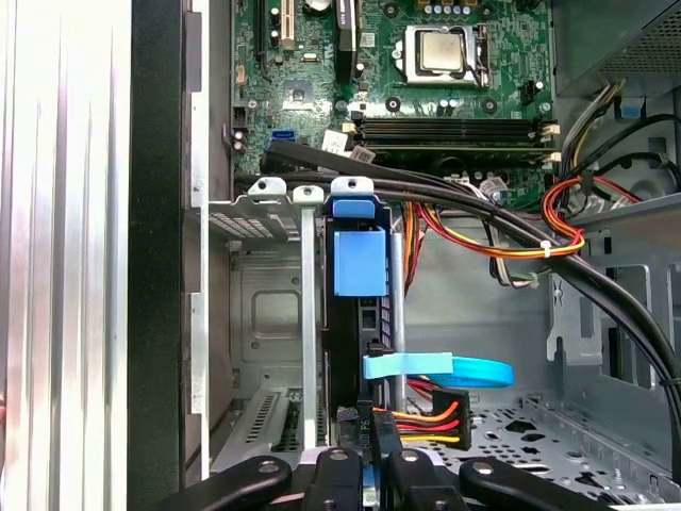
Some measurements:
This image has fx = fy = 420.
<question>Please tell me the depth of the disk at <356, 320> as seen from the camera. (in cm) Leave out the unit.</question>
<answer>17.3</answer>
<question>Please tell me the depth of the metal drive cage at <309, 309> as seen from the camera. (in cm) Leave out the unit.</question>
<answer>17.0</answer>
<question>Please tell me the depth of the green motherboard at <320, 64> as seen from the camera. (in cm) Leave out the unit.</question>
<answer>31.7</answer>
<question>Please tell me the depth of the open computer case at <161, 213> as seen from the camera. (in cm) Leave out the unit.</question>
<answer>15.0</answer>
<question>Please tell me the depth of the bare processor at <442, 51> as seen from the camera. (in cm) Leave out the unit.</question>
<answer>31.5</answer>
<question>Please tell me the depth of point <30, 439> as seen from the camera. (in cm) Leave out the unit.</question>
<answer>31.0</answer>
